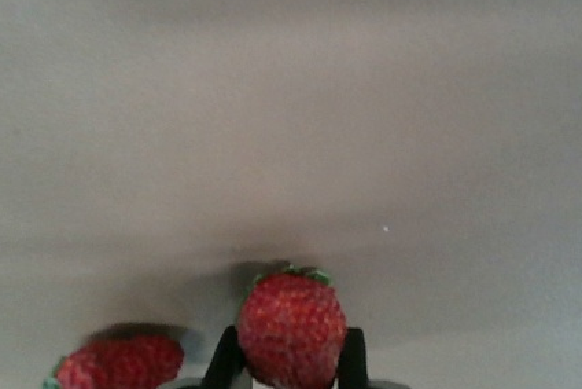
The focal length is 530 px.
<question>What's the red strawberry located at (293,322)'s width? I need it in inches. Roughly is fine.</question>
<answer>1 in</answer>
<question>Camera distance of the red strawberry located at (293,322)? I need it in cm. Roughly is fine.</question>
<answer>14 cm</answer>
